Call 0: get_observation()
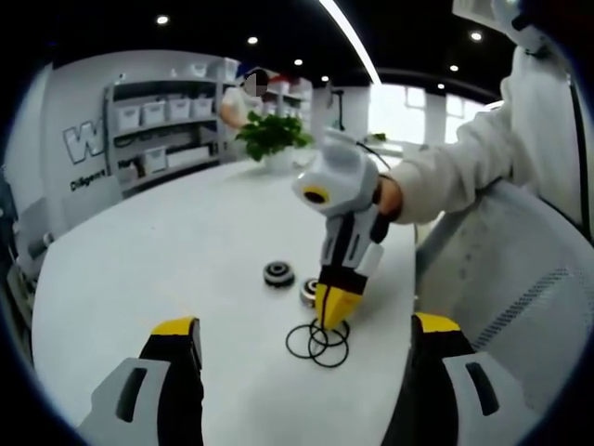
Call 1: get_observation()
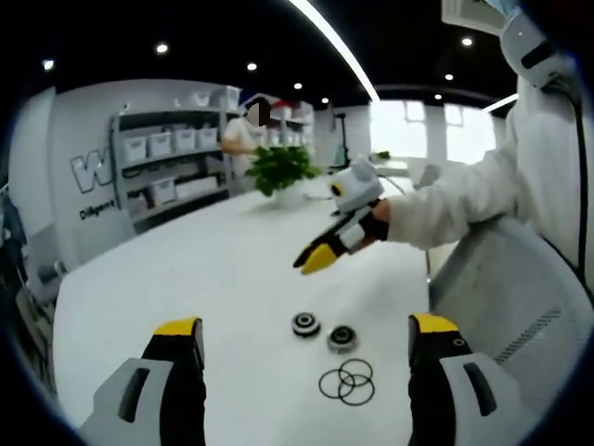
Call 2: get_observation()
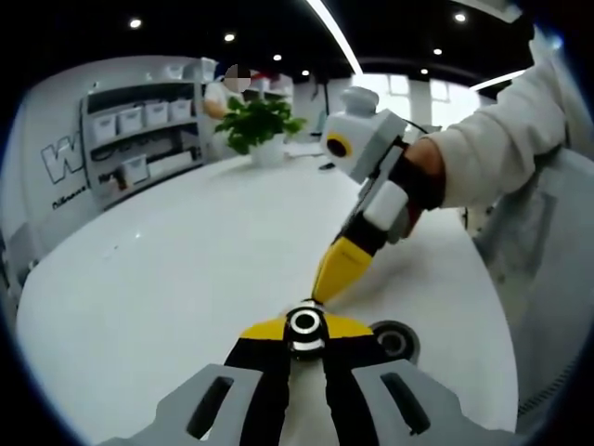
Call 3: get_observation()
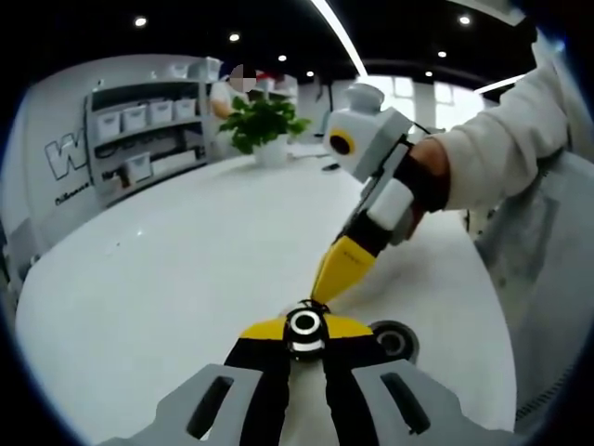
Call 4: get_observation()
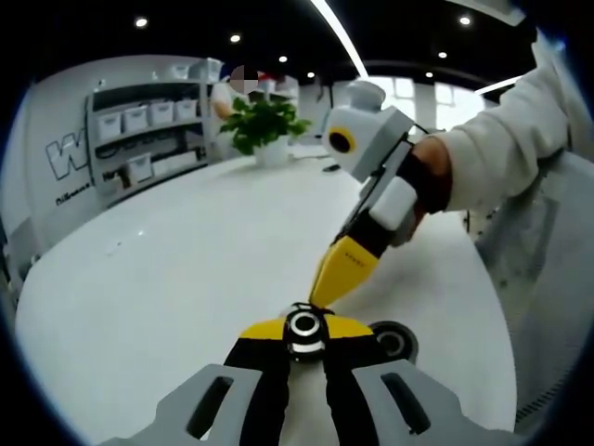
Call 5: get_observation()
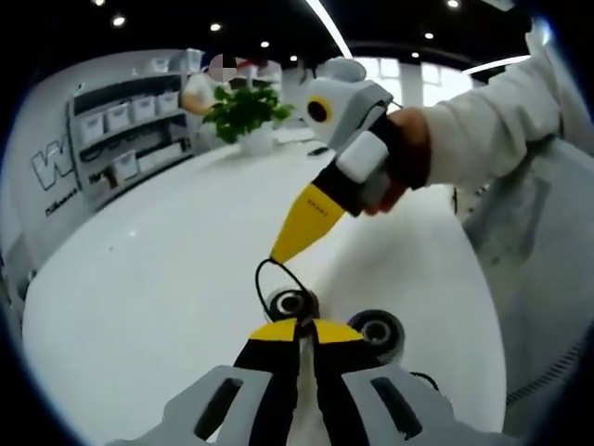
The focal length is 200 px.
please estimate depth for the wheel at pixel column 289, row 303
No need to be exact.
14 centimetres
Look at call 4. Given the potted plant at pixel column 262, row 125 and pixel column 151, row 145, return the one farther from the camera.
Pixel column 151, row 145
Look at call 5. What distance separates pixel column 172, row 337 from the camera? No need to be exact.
13 centimetres
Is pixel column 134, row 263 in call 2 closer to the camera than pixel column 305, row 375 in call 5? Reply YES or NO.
NO
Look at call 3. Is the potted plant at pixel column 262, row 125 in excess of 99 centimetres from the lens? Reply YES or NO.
NO
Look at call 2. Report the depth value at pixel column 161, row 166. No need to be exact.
185 centimetres
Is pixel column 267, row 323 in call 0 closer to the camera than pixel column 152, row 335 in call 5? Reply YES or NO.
NO
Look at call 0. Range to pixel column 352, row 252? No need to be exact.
18 centimetres
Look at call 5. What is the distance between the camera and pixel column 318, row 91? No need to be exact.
15 centimetres
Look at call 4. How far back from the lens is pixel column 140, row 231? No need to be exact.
32 centimetres
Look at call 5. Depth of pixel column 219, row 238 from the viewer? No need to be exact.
25 centimetres
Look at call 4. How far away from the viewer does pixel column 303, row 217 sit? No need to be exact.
31 centimetres
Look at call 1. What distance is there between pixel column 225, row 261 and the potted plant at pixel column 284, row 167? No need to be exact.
51 centimetres
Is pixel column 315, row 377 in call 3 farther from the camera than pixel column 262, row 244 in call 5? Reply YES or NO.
NO
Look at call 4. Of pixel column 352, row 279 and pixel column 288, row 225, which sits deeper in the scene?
Pixel column 288, row 225
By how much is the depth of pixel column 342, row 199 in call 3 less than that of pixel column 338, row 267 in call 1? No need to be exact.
6 centimetres
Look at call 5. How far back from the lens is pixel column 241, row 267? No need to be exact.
20 centimetres
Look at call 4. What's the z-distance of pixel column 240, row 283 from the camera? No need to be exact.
19 centimetres
